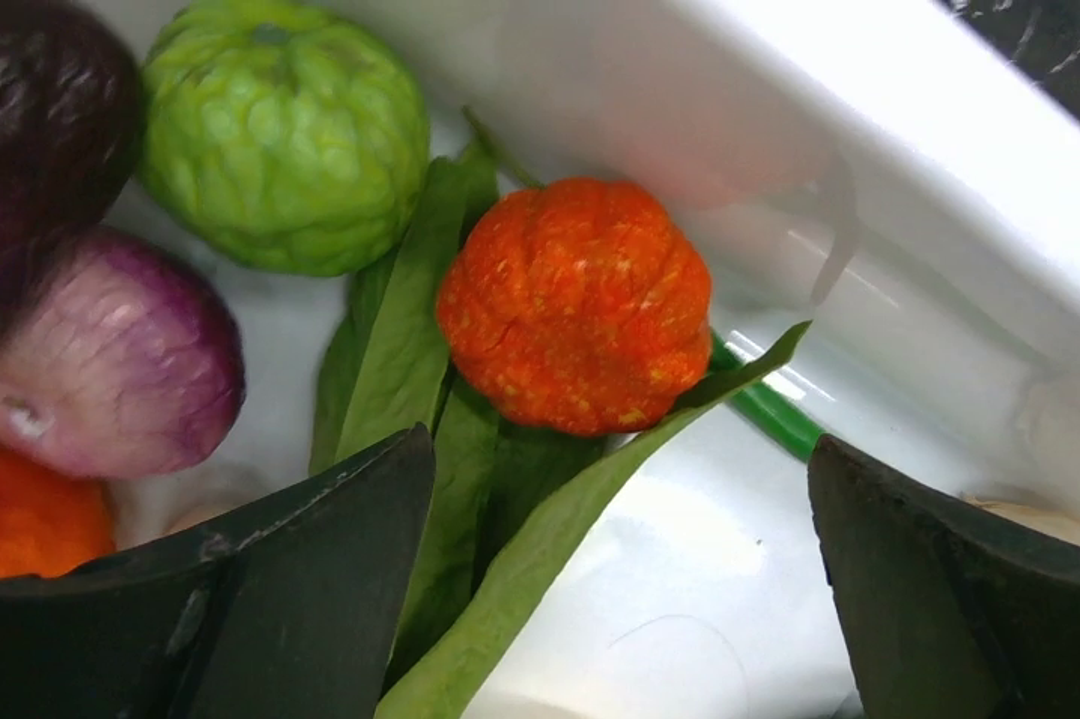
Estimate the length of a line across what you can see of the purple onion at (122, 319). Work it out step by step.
Physical span ≈ 6.5 cm
Edges: (122, 233), (122, 477)
Apparent span = 477 - 233 = 244 px
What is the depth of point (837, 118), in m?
0.097
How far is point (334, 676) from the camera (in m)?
0.101
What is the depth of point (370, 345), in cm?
19.2
